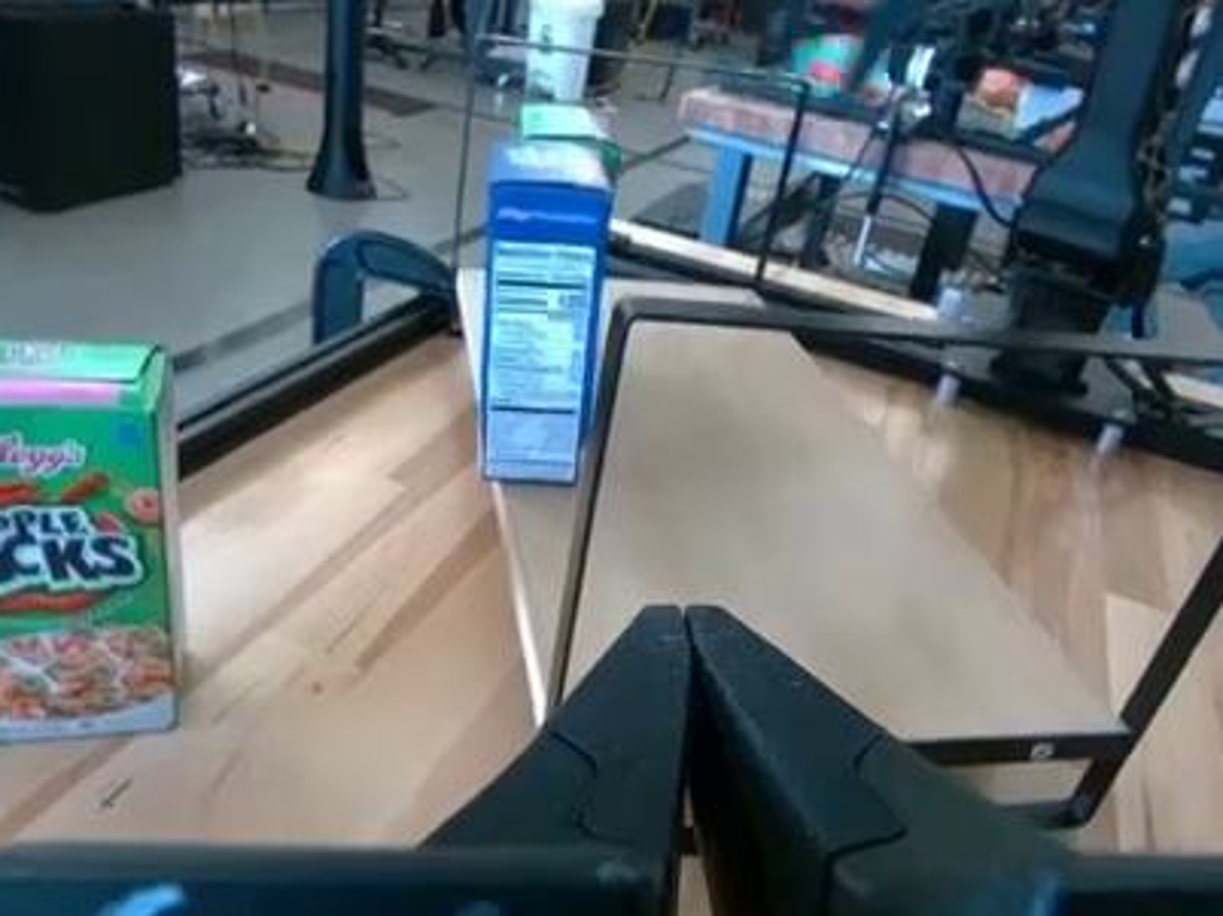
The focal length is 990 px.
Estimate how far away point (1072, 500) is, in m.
0.575
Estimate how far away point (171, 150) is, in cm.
355.7
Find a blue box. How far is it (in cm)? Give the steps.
Position in the image: (546, 311)
Opposite edges: (530, 481), (553, 141)
Size in the image = √((553 − 530)² + (481 − 141)²) = 341 px
Real size ≈ 13.3 cm
Distance = focal length × real size ÷ size in the image = 990 × 13.3 ÷ 341 = 38.6 cm
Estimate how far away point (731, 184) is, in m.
1.786
